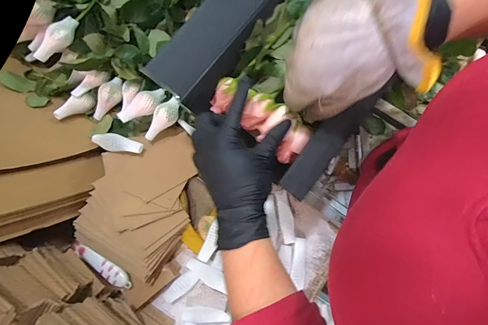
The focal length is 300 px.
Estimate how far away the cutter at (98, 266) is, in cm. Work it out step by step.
Edge pixels: (71, 246), (131, 287)
Actual span across the line of sight ≈ 11.4 cm
Apparent span = √((131 − 71)² + (287 − 246)²) = 73 px
Depth = focal length × actual span ÷ apparent span = 300 × 11.4 ÷ 73 = 46.8 cm
